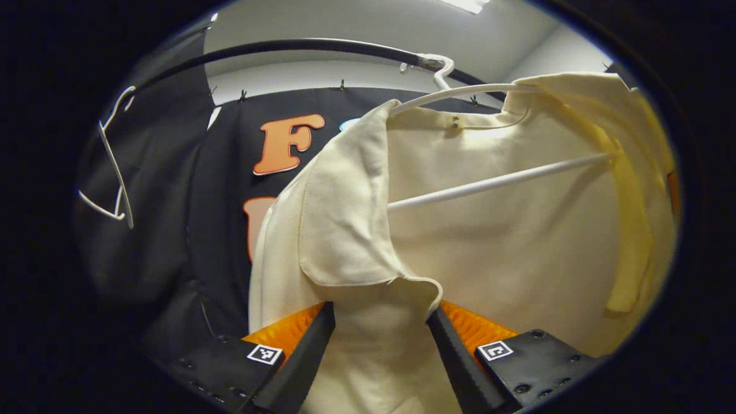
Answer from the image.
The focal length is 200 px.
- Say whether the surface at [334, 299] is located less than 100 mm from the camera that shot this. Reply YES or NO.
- NO.
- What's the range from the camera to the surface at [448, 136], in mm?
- 162 mm.
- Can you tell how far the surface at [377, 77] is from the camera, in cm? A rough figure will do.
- 128 cm.
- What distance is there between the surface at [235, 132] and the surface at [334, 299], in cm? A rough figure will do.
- 91 cm.
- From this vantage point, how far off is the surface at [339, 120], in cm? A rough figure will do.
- 74 cm.
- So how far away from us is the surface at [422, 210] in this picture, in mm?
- 150 mm.
